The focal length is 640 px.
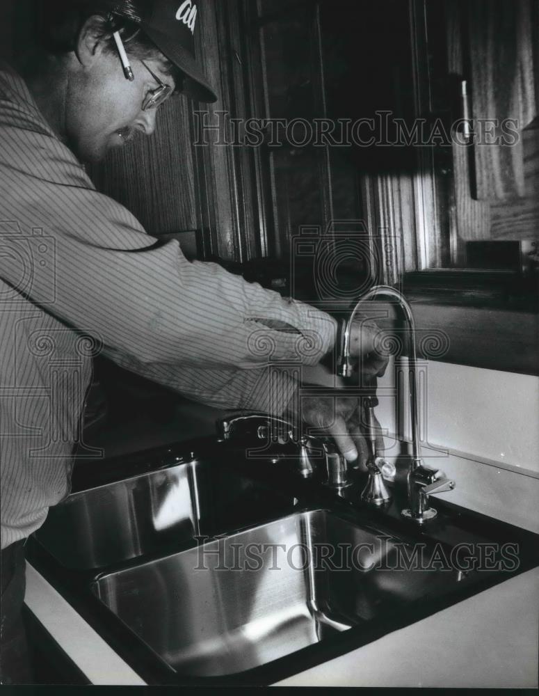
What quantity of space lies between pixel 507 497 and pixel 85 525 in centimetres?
64

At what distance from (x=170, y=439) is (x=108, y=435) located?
0.33ft

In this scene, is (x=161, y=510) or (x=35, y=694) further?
(x=161, y=510)

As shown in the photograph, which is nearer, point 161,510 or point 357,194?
point 357,194

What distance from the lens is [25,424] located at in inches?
34.9

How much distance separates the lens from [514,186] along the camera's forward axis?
0.77 m

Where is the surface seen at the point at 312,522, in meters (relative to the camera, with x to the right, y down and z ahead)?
(0.06, 0.25, 0.94)

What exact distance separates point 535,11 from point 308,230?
36cm

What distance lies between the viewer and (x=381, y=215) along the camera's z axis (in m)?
0.84

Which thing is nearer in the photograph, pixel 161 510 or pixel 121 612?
pixel 121 612

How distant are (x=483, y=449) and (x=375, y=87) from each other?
49 centimetres

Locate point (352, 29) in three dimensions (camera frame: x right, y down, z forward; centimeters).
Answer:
(11, -41, 83)

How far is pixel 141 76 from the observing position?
88 centimetres

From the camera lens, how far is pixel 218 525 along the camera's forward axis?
108 cm

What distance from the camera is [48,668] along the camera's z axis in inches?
31.6

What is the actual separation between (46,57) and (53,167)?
0.52 ft

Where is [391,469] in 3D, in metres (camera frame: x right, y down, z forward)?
(0.18, 0.17, 0.93)

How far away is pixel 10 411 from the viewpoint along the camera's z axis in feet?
2.86

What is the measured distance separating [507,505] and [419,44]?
1.96 ft

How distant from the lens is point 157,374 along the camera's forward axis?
0.96 m

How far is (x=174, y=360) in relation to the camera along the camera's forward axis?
0.92 metres
